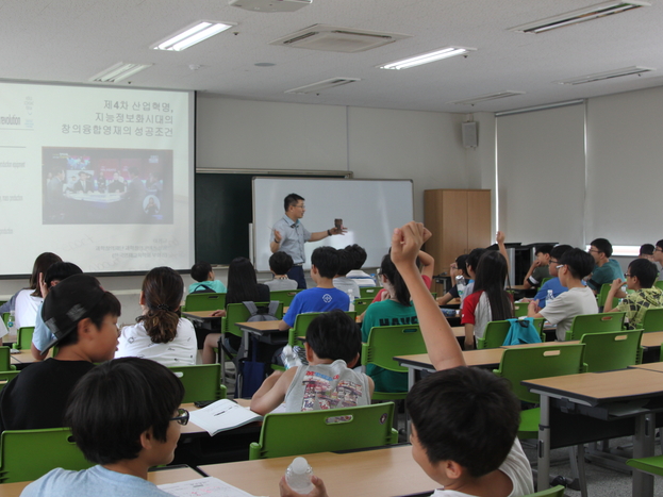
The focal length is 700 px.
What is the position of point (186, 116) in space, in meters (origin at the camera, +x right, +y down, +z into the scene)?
(-1.82, -1.66, 8.87)

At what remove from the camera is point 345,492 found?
1778 millimetres

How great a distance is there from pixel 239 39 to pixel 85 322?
5.01 meters

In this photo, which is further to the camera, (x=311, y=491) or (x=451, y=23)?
(x=451, y=23)

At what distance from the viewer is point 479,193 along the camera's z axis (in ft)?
36.8

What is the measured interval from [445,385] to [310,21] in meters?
5.11

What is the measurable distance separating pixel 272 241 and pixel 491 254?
5.34 m

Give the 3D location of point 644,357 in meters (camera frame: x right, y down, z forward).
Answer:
(1.99, 0.69, 4.49)

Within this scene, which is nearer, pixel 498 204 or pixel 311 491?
pixel 311 491

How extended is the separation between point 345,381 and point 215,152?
739 cm

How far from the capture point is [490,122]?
37.6 feet

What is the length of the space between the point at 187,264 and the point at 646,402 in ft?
22.1

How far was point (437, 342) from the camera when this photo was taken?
1.79m

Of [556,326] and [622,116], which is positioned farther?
[622,116]

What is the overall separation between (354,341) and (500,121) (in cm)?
948

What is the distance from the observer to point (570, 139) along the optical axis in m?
10.3

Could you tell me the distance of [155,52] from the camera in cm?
699

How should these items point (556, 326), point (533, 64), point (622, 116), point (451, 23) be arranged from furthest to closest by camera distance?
point (622, 116) → point (533, 64) → point (451, 23) → point (556, 326)

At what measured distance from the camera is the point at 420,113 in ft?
36.7

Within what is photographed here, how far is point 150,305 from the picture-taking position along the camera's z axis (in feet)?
11.5

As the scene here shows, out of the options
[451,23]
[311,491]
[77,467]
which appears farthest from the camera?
[451,23]

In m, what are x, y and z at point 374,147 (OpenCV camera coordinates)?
(0.65, -1.54, 10.77)

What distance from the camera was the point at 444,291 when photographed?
34.0 ft
